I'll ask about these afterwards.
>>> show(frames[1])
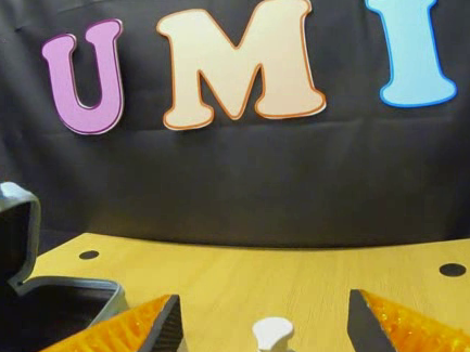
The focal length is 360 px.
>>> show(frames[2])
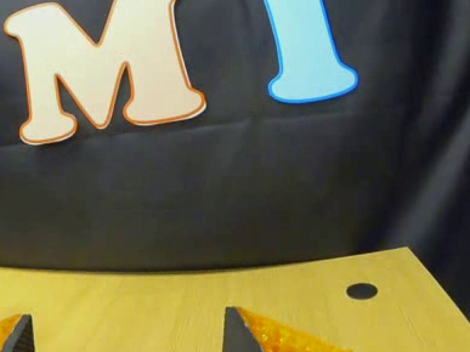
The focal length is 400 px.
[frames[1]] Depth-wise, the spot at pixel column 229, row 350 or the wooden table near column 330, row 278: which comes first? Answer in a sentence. Measured from the camera, the closer of the spot at pixel column 229, row 350 and the wooden table near column 330, row 278 is the spot at pixel column 229, row 350.
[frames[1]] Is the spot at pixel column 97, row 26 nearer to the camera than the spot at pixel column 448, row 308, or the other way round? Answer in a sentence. Of the spot at pixel column 448, row 308 and the spot at pixel column 97, row 26, the camera is closer to the spot at pixel column 448, row 308.
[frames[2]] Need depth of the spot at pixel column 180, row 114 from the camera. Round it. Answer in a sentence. The spot at pixel column 180, row 114 is at a depth of 0.72 m.
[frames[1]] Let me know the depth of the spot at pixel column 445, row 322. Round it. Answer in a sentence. The depth of the spot at pixel column 445, row 322 is 0.44 m.
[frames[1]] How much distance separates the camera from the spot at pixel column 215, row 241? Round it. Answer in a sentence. The distance between the camera and the spot at pixel column 215, row 241 comes out to 0.89 m.
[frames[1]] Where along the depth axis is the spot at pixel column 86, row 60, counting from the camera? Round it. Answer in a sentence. The spot at pixel column 86, row 60 is at a depth of 0.87 m.
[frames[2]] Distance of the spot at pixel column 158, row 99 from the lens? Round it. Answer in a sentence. From the lens, the spot at pixel column 158, row 99 is about 0.72 m away.
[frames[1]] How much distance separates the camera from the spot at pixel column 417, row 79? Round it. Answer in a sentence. The z-distance from the camera to the spot at pixel column 417, row 79 is 0.66 m.
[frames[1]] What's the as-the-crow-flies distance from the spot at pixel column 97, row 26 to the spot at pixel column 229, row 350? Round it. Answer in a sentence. The spot at pixel column 229, row 350 lies at a distance from the spot at pixel column 97, row 26 of about 0.91 m.
